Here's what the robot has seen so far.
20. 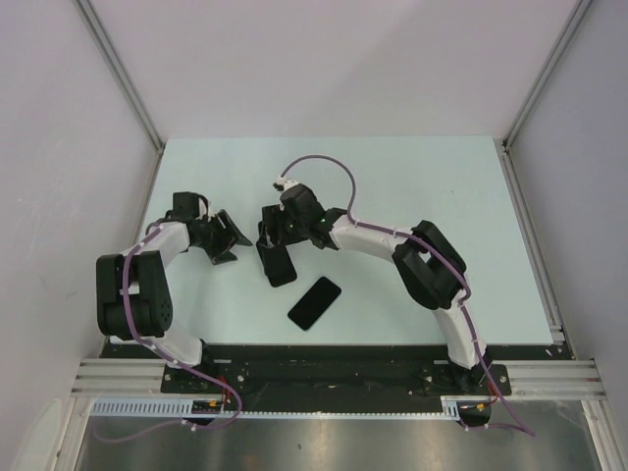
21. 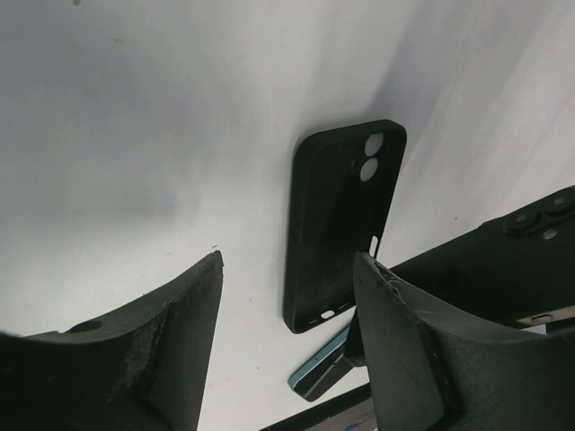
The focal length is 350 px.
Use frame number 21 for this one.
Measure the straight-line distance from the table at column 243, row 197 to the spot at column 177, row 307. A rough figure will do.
Approx. 92 mm.
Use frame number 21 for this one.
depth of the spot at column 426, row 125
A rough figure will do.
Approx. 237 mm.
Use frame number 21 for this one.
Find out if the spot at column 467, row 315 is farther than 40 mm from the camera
Yes.
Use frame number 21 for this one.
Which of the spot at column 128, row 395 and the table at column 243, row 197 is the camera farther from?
The table at column 243, row 197.
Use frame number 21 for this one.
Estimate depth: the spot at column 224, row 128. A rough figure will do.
Approx. 151 mm.
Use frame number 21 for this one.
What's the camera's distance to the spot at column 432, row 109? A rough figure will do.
Approx. 232 mm.
